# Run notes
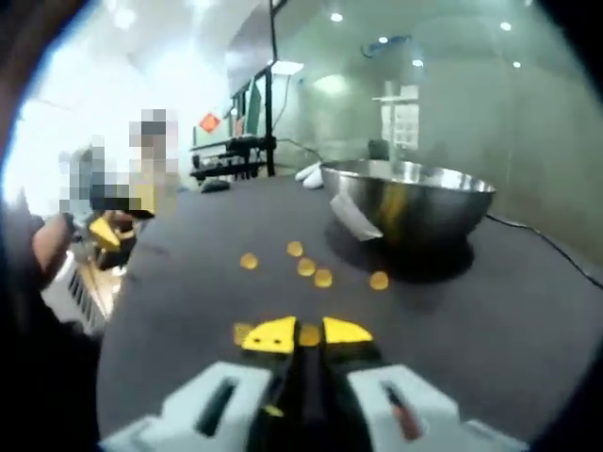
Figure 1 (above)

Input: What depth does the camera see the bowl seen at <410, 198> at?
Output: The depth is 12.0cm.
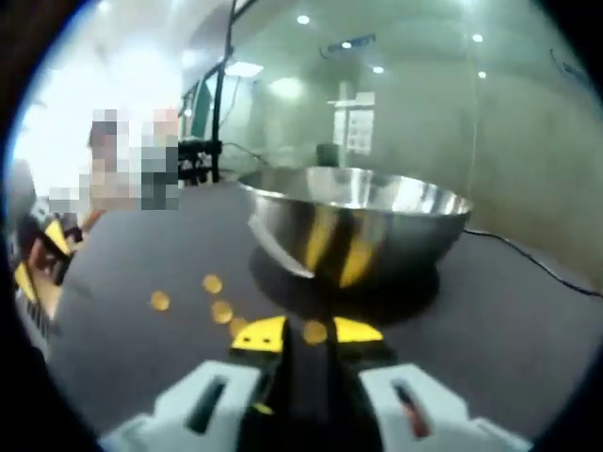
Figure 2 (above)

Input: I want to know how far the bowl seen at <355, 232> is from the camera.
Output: It's about 8.6cm away.
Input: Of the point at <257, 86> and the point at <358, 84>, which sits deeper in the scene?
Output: The point at <257, 86>.
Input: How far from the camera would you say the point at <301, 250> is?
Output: Maybe 10.4cm.
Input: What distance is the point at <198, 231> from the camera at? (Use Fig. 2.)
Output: Maybe 26.6cm.
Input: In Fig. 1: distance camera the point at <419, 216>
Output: The point at <419, 216> sits about 12.4cm away.
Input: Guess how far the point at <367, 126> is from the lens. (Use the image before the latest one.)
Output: Looks like 68.1cm.
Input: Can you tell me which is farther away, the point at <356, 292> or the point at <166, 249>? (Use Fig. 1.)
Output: That's the point at <166, 249>.
